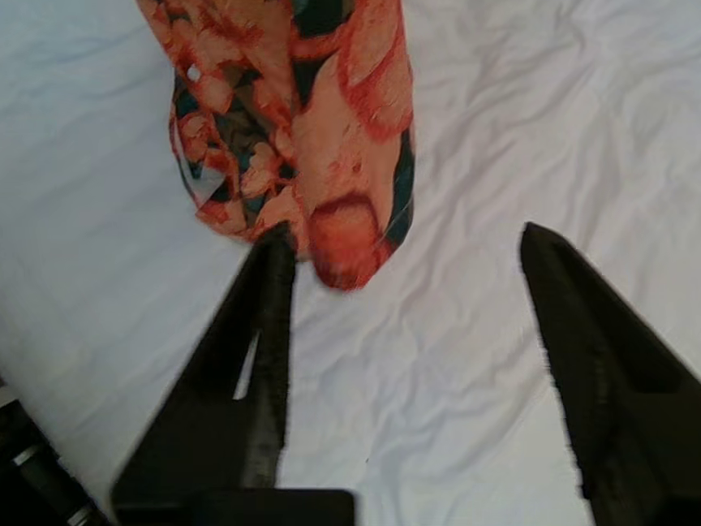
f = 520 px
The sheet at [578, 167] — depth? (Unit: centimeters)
67.6 centimeters.
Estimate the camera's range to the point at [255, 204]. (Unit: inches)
24.5 inches.
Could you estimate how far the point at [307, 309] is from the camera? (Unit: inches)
25.8 inches.
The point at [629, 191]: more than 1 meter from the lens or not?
No.
